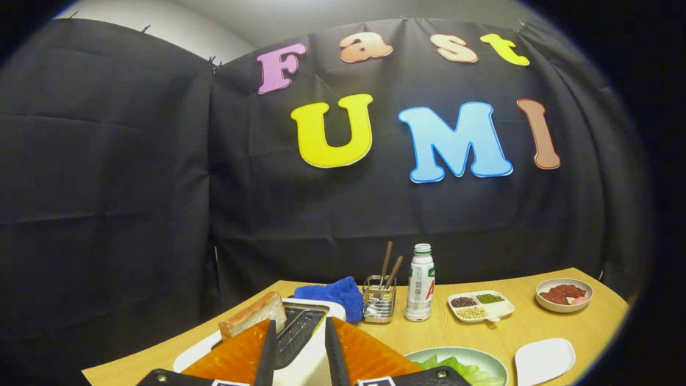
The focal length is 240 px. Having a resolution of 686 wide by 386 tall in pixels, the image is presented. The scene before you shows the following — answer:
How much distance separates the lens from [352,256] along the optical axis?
0.80 m

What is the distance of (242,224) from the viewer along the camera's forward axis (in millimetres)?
945

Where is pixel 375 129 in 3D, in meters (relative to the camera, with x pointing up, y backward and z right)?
(0.261, -0.836, 0.121)

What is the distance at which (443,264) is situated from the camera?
0.72 metres

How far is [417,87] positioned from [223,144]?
892mm

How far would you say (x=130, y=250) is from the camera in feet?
1.92

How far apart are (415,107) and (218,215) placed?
97.3 centimetres

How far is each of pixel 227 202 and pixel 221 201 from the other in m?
0.04

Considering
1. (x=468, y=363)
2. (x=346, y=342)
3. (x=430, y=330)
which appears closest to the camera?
(x=346, y=342)

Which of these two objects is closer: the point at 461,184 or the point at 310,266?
the point at 461,184

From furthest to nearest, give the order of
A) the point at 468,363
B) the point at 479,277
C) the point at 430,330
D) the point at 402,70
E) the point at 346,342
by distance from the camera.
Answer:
the point at 402,70 → the point at 479,277 → the point at 430,330 → the point at 468,363 → the point at 346,342

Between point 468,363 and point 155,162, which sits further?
point 155,162

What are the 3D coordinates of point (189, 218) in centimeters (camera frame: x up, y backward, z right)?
(-10.9, -87.6, -65.3)

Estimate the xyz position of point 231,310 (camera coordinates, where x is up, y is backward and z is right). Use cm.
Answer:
(-36.8, -53.6, -29.9)

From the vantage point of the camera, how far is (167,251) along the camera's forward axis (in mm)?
739

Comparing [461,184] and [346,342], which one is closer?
[346,342]

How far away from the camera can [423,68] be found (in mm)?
801

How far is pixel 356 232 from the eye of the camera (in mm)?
812

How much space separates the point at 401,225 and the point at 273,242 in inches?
19.51

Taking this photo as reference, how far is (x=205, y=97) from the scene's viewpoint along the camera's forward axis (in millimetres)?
1045

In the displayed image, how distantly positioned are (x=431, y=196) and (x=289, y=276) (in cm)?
62.3

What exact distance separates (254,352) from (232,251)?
99.5 centimetres

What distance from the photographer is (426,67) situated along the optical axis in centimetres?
79.8
